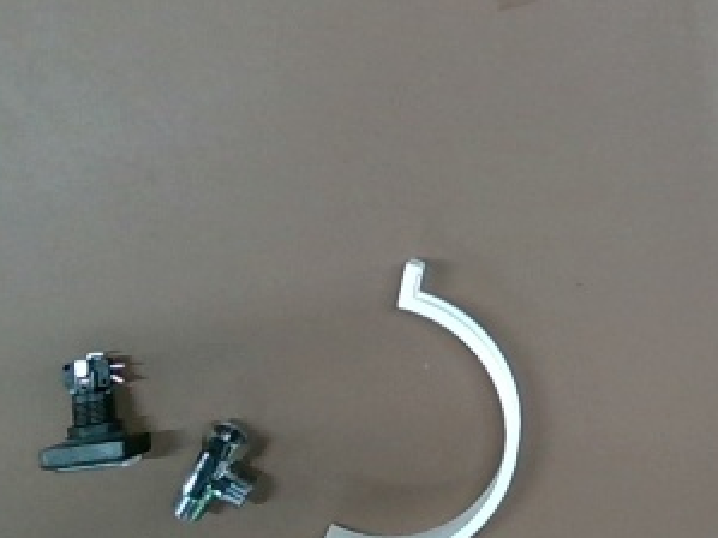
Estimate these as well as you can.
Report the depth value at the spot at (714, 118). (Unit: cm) I'd estimate 49.1 cm.
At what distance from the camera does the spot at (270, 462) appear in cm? Estimated at 57.4 cm.
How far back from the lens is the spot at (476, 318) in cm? Its depth is about 53.6 cm.
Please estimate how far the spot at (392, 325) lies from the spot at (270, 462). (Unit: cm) Somewhere around 11.1 cm.
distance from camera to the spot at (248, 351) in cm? Roughly 56.7 cm.
